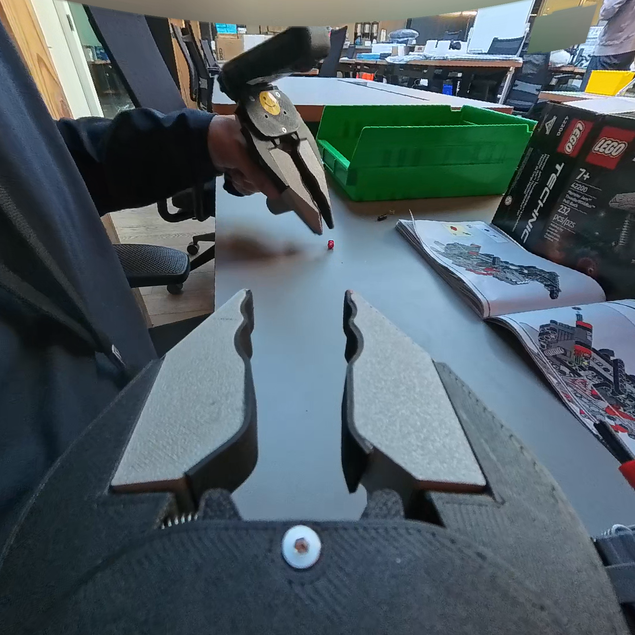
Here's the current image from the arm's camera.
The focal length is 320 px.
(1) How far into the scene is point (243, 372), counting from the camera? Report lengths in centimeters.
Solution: Roughly 8.8cm.
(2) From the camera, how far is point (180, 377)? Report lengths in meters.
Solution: Roughly 0.085m.
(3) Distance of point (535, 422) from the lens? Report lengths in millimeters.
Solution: Roughly 216mm.
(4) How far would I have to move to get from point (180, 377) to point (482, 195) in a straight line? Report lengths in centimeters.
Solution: Roughly 60.1cm.
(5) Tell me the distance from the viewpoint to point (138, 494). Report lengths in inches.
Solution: Roughly 2.3in.
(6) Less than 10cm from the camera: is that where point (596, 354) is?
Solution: No.
